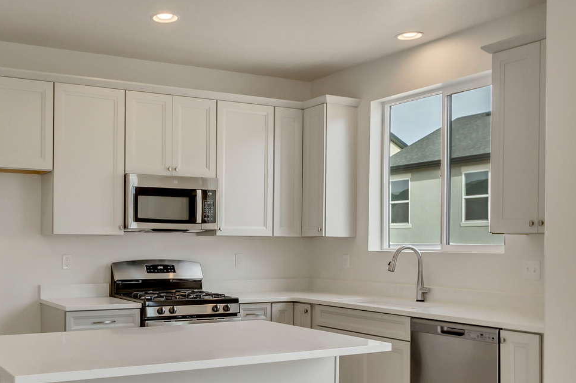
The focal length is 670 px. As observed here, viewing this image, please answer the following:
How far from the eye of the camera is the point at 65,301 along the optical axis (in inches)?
168

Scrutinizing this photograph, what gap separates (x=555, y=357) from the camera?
318 cm

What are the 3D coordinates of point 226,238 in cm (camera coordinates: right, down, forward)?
(-49, 38, 528)

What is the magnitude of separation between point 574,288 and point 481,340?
2.16 ft

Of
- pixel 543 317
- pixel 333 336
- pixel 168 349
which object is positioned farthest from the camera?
pixel 543 317

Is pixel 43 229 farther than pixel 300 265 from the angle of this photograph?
No

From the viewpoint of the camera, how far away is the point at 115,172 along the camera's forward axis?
14.5ft

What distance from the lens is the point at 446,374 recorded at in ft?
12.5

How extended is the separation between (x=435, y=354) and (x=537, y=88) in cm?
149

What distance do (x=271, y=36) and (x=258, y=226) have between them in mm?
1396

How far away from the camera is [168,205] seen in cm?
465

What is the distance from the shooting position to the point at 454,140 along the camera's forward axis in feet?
15.4

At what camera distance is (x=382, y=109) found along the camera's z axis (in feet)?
17.2

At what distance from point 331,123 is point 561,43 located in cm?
213

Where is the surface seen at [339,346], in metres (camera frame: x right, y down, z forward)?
(0.19, 0.61, 2.65)

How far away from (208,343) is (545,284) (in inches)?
62.6

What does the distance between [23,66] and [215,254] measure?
1.99 meters

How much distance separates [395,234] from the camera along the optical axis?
5123mm

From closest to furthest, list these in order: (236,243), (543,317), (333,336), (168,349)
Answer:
(168,349) < (333,336) < (543,317) < (236,243)

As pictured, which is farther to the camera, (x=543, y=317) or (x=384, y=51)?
(x=384, y=51)

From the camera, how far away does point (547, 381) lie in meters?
3.23

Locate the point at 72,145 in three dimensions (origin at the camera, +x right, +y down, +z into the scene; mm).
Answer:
(-1405, -301, 4254)
